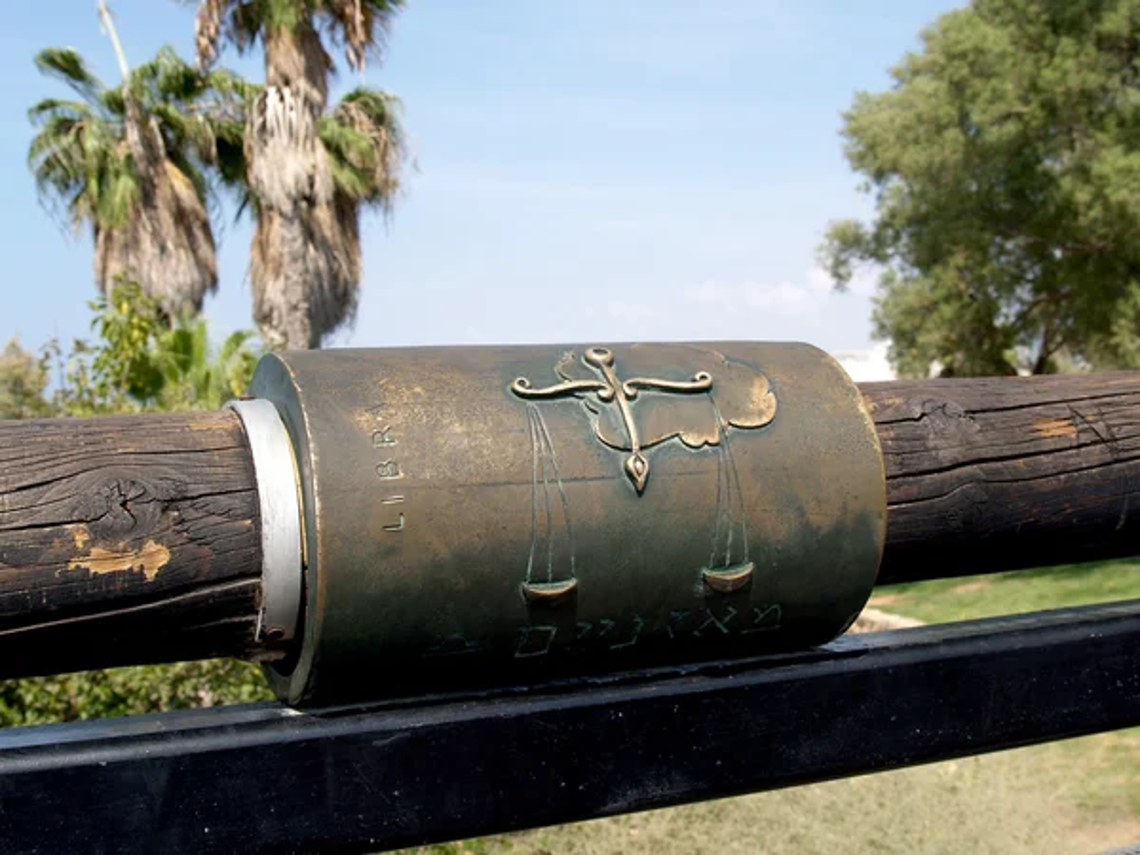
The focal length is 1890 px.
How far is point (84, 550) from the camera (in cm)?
102.1
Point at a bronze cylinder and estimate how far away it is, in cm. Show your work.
Location: (570, 508)
Opposite edges: (308, 525), (884, 491)
Size in the image = sqrt((884 - 308)^2 + (525 - 491)^2) = 577 px
True size: about 33.6 cm
Distance = focal length * true size / size in the image = 1890 * 33.6 / 577 = 110.1 cm
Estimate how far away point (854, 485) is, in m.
1.148
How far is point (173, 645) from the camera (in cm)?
108.1
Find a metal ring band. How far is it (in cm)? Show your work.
Location: (274, 517)
Opposite edges: (265, 401), (285, 639)
Size in the image = sqrt((285 - 265)^2 + (639 - 401)^2) = 239 px
True size: about 13.4 cm
Distance = focal length * true size / size in the image = 1890 * 13.4 / 239 = 106.0 cm
